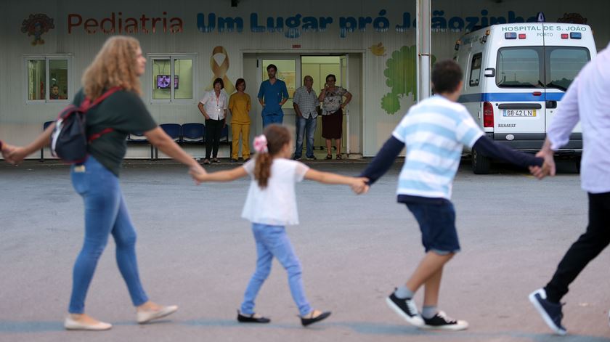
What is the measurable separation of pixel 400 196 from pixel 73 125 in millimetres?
1947

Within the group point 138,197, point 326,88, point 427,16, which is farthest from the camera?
point 326,88

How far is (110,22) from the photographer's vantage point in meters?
21.7

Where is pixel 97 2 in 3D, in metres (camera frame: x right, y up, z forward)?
(-4.71, 3.82, 21.66)

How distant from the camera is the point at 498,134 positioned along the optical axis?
1631cm

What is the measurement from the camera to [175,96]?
22.0 m

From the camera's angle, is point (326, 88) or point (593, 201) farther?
point (326, 88)

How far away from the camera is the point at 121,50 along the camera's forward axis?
18.5ft

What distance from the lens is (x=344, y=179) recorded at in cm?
577

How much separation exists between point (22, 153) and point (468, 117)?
286 cm

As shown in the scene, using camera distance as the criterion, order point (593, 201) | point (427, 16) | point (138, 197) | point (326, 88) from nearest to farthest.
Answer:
point (593, 201)
point (138, 197)
point (427, 16)
point (326, 88)

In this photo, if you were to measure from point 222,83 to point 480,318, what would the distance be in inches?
603

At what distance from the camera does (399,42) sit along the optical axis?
2198 centimetres

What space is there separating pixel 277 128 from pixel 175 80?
16.5 meters

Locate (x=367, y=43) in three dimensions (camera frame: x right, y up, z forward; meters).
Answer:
(1.43, 2.92, 21.91)

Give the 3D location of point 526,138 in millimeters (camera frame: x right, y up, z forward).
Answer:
(3783, 557, 16266)

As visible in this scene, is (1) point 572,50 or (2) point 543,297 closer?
(2) point 543,297

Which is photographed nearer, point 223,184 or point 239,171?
point 239,171

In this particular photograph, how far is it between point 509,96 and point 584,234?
1110 centimetres

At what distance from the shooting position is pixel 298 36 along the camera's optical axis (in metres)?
21.7

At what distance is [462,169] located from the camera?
62.0ft

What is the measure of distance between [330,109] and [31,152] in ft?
51.5

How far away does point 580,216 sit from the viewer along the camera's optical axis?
11.0 meters
